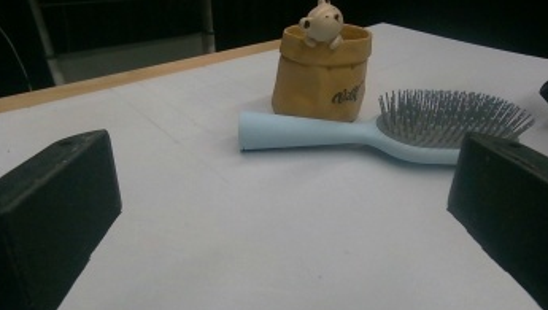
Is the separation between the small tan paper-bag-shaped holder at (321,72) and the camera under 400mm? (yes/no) Yes.
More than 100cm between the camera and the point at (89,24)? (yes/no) Yes.
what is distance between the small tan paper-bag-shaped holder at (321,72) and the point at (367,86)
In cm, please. The direct distance between the small tan paper-bag-shaped holder at (321,72) and the point at (367,86) works out to 14.6cm.
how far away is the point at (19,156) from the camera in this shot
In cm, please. The estimated depth of the point at (19,156) from the camera is 25.8cm.
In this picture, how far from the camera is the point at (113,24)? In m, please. Measured from the camera, the point at (113,24) is 1.571m away.
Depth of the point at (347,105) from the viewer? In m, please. The point at (347,105) appears at a camera distance of 0.297m.
